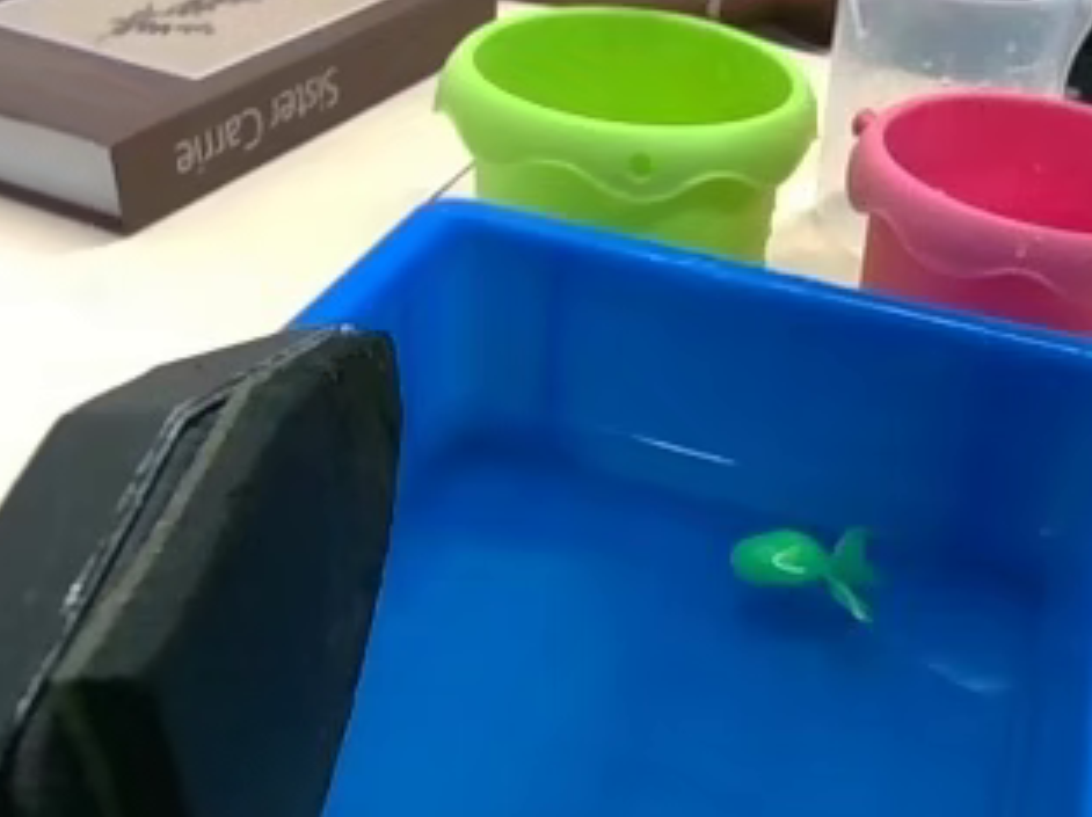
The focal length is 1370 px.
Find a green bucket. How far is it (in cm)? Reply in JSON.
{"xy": [659, 172], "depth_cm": 37.1}
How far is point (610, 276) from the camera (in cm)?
34.1
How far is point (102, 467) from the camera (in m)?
0.068
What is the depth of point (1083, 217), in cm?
43.5
